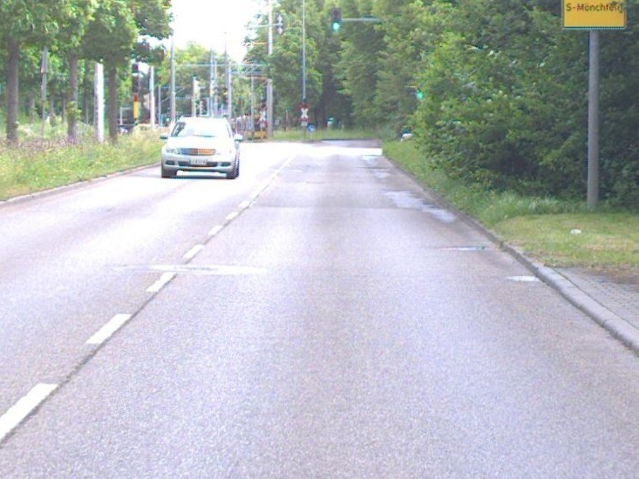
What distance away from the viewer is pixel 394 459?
13.3 m

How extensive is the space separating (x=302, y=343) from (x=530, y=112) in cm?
2383

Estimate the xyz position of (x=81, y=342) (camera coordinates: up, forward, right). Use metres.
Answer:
(-0.68, 20.01, -1.59)

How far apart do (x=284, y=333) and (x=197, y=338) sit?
3.13 feet

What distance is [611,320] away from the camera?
2280 cm

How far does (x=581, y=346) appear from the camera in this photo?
20.3 meters

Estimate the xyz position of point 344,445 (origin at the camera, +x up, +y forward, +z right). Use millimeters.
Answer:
(-960, 14054, 119)

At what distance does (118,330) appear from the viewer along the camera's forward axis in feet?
68.7

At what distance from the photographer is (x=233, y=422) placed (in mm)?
14986

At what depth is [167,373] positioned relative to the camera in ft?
58.5

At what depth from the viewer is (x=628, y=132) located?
43.5 metres

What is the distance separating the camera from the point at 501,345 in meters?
20.4

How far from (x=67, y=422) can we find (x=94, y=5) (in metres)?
47.5

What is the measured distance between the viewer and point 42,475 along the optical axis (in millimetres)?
12658

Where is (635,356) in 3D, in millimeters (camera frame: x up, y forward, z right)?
(-765, 19572, 2073)
